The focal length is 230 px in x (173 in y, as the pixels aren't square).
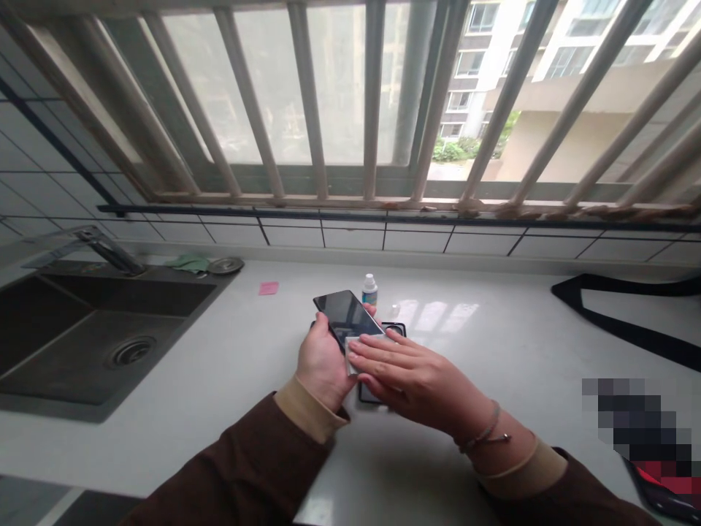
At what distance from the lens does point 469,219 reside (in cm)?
49.6

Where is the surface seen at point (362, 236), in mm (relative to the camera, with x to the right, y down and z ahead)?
(30, -86, 563)

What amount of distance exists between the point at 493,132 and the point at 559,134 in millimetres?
101

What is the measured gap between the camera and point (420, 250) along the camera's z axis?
578 millimetres

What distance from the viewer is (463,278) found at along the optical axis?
638 mm

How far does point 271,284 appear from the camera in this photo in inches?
22.15

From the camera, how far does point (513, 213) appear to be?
470mm

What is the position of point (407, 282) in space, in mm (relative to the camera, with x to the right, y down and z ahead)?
(175, 80, 715)

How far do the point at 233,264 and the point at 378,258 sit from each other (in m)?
0.383

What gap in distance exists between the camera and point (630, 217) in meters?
0.453

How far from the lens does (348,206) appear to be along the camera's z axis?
20.11 inches

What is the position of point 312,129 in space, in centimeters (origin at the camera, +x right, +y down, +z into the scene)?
(-6.5, -30.8, 41.0)

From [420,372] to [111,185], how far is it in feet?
2.532

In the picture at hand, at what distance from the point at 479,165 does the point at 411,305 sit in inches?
24.03

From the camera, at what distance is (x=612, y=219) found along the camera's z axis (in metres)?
0.458

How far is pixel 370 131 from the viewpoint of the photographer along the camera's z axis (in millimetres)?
396

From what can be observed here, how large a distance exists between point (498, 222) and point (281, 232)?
0.496 m
